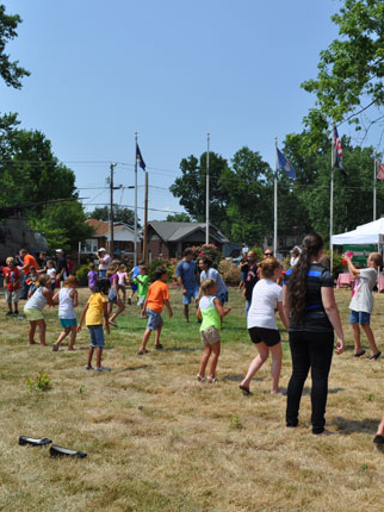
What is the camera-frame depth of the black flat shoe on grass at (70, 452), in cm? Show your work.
Edge pixels: (49, 449), (86, 456)
Actual size parallel to the image plane ≈ 33.0 cm
Size in pixels = sqrt((86 - 49)^2 + (456 - 449)^2) = 38 px
Focal length ≈ 580 px
Depth = focal length * actual size / size in pixels = 580 * 33.0 / 38 = 503.7 cm
